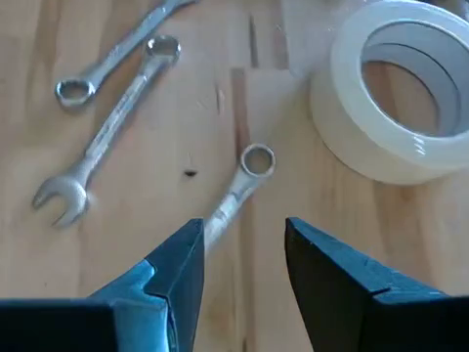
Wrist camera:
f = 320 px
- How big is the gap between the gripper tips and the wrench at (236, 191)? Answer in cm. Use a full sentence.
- The distance from the fingertips to the wrench at (236, 191) is 7.9cm.
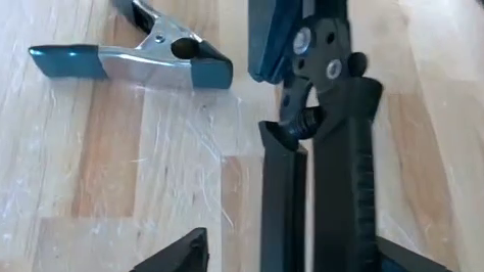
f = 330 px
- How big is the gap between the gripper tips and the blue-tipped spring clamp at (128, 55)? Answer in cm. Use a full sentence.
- The distance from the fingertips to the blue-tipped spring clamp at (128, 55) is 13.5cm.
